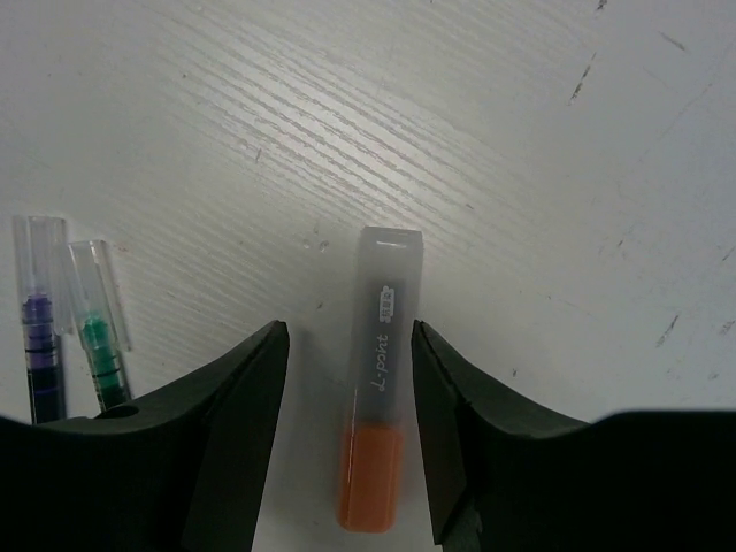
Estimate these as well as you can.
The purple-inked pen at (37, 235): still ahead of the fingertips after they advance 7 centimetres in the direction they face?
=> No.
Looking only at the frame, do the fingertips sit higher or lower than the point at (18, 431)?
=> Higher.
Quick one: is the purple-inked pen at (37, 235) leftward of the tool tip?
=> Yes.
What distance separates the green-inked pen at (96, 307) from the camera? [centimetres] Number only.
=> 16.9
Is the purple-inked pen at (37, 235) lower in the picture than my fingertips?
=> No.
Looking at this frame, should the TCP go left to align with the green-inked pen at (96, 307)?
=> Yes.
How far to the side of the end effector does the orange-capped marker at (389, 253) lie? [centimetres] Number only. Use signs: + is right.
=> 1.4
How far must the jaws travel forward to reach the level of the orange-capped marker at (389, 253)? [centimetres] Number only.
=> 3.6
